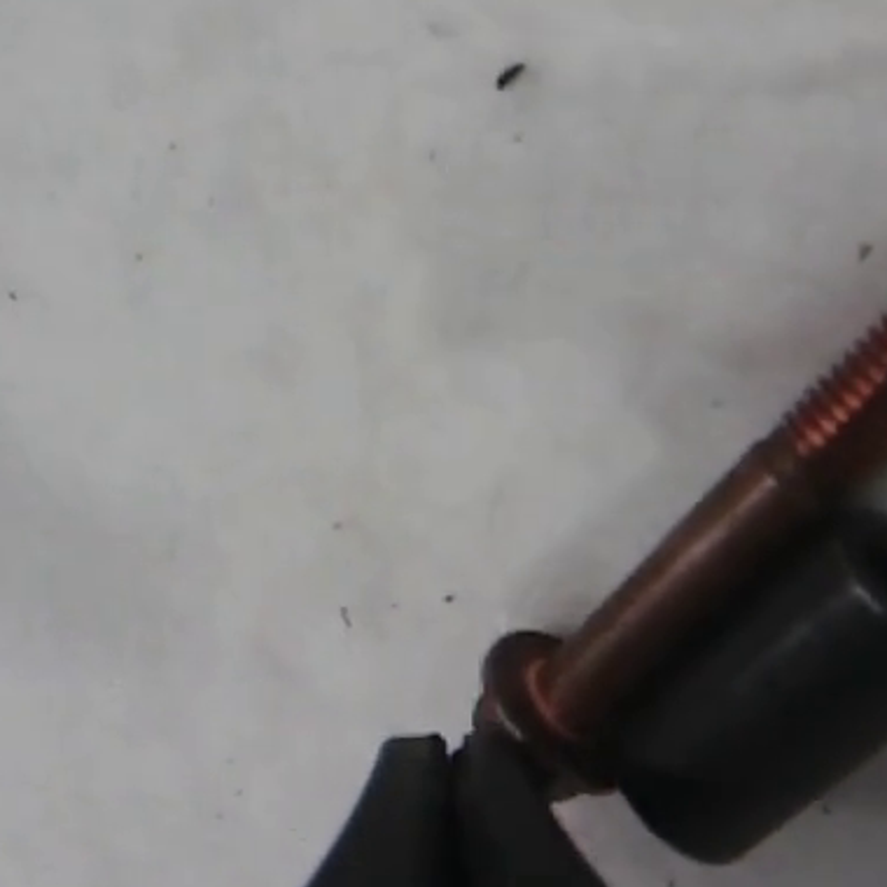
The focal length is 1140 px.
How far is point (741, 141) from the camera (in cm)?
9.7
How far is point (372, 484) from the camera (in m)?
0.132
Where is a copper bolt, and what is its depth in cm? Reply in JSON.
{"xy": [722, 524], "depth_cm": 10.6}
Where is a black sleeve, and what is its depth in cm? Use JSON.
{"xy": [794, 724], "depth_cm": 10.3}
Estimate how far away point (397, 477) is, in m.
0.129
